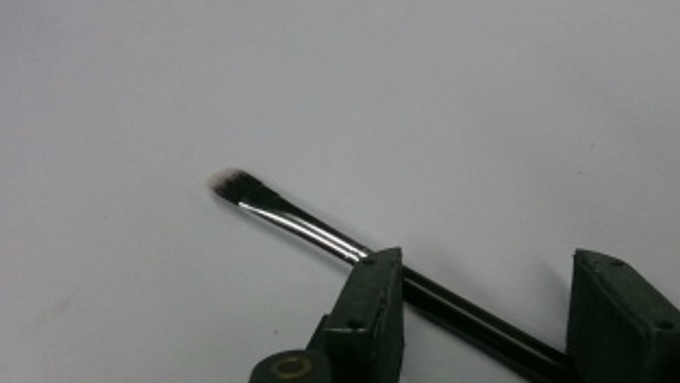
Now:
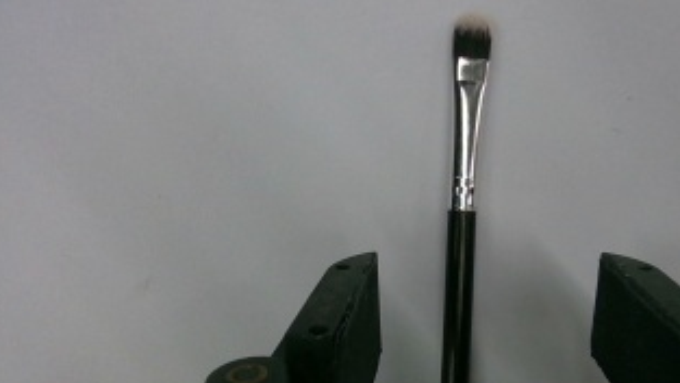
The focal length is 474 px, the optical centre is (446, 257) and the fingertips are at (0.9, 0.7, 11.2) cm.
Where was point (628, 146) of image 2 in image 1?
[592, 186]
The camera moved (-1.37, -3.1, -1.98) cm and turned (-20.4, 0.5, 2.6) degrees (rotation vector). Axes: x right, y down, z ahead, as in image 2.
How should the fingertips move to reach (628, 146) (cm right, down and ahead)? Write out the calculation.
Same point in image 1: (592, 186)
Lens distortion: small
Without the rotation = (592, 186) rotated by (20.4, -0.5, -2.6) degrees = (598, -12)
Shift in y = -12 - 146 = -158 px
Pixels from centre = -12 - 257 = -269 px
Depth = (focal length × move down - pixels from centre × move ahead) / shift = (474 × (-3.1) - (-269) × (-1.98)) / (-158) = (-1469.4 - 532.62) / (-158) = -2002.02 / (-158) = 12.7 cm
Right of the camera = (x - centre x) × depth / focal length = (628 - 446) × 12.7 / 474 = 4.9 cm
Down from the camera = (y - centre y) × depth / focal length = (146 - 257) × 12.7 / 474 = -3.0 cm
Offset = (right, down, depth) - fingertips = (4.9, -3.0, 12.7) - (0.9, 0.7, 11.2) = (4.0, -3.7, 1.5) cm
Between the fingers? no
